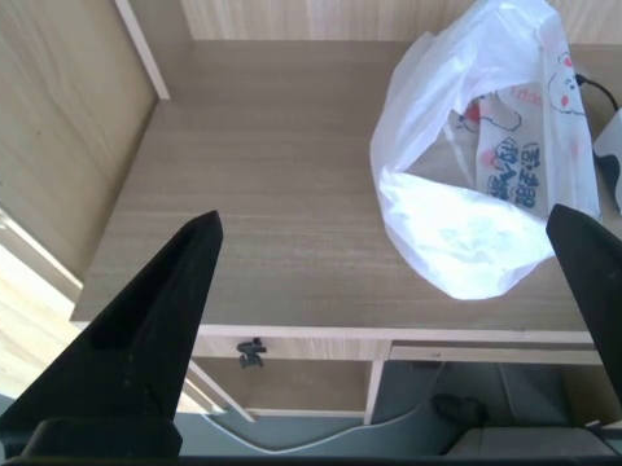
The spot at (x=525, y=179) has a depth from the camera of 0.485 metres.
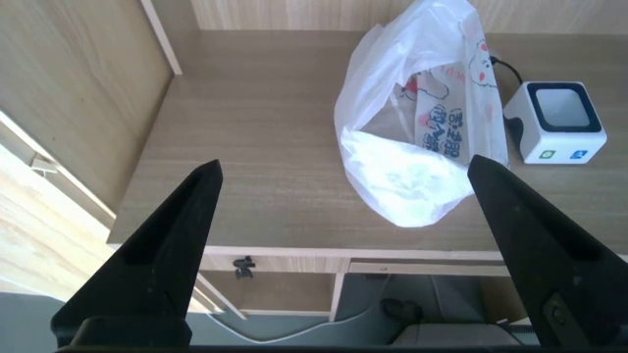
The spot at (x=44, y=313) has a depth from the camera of 1.124 metres.
